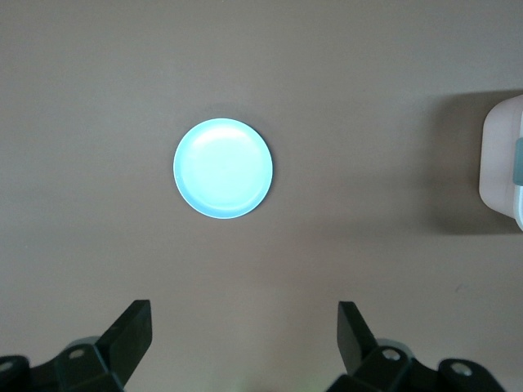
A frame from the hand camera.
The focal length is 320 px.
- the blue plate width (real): 186 millimeters.
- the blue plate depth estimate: 598 millimeters.
